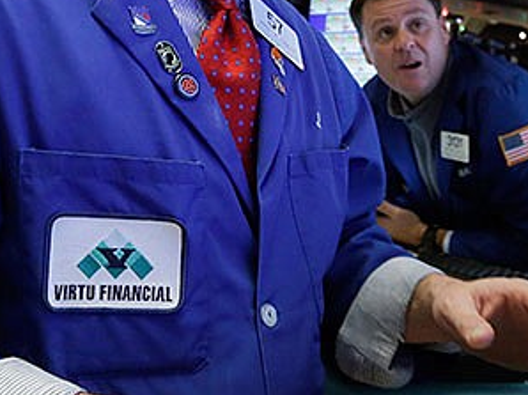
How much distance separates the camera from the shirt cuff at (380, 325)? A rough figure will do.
About 0.99m

